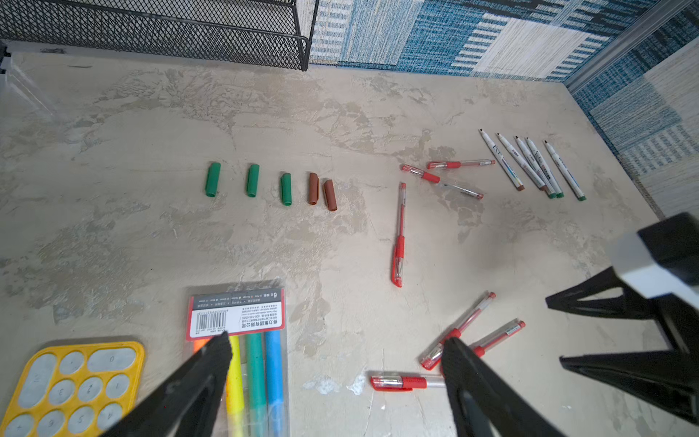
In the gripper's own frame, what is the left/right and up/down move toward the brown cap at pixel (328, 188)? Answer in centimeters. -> 1.3 to the left, 3.8 down
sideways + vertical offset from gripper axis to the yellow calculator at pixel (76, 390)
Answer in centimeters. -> 21.6 to the left, 12.6 down
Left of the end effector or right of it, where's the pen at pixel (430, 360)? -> right
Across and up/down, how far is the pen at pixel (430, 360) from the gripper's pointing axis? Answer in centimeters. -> 10.8 to the right, 18.4 down
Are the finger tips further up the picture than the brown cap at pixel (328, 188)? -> no
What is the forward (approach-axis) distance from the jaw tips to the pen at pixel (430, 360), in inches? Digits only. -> 4.7
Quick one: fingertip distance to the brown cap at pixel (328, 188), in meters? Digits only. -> 0.258
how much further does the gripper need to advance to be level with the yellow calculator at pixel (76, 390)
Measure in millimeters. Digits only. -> 55
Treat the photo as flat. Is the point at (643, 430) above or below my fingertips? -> below
